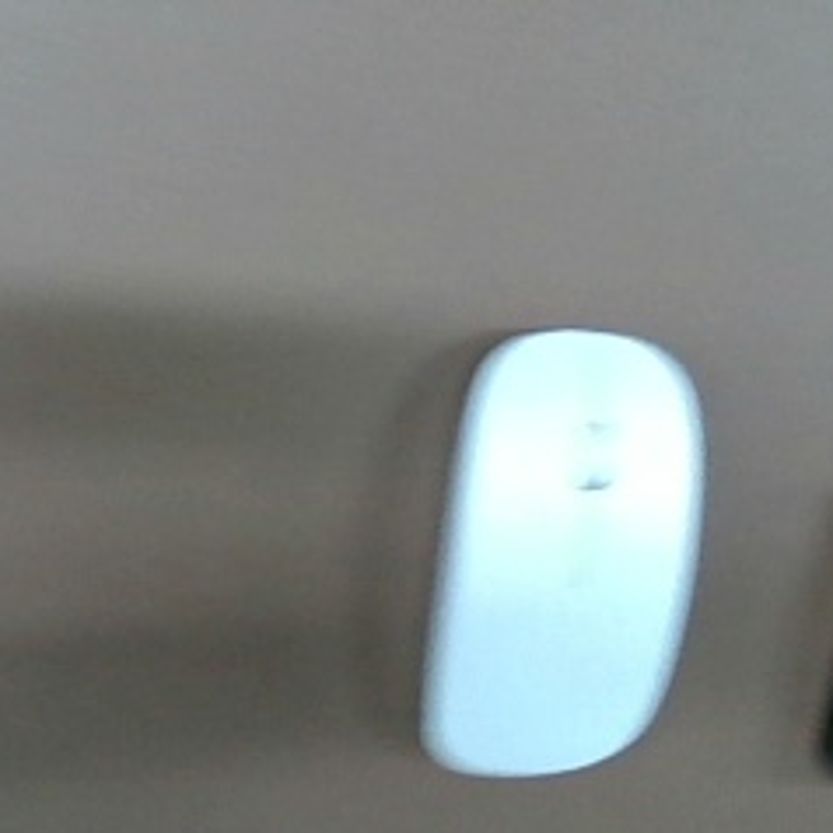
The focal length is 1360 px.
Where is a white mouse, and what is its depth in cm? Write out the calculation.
Pixel: (572, 519)
Edges: (536, 776), (599, 332)
Apparent size = √((599 - 536)² + (776 - 332)²) = 448 px
Physical size ≈ 11.0 cm
Distance = focal length · physical size / apparent size = 1360 · 11.0 / 448 = 33.4 cm
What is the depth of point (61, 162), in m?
0.297
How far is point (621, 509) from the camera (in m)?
0.311
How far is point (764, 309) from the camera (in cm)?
33.5
